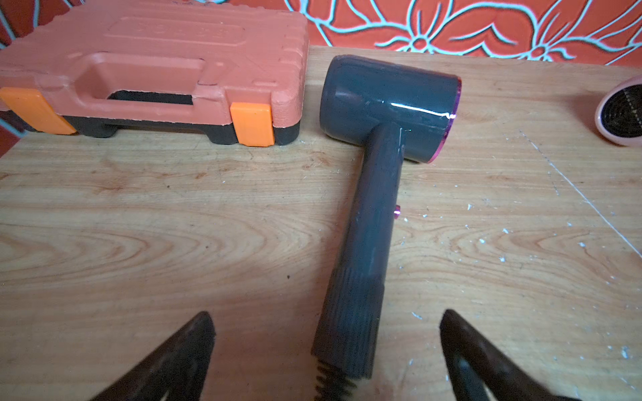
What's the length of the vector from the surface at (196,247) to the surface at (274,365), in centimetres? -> About 9.2 centimetres
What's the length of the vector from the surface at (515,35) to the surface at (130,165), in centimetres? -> About 56.8 centimetres
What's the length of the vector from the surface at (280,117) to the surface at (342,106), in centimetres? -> About 5.4 centimetres
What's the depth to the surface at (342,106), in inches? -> About 7.6 inches
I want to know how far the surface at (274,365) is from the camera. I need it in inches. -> About 5.1 inches
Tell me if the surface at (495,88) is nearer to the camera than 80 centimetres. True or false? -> True
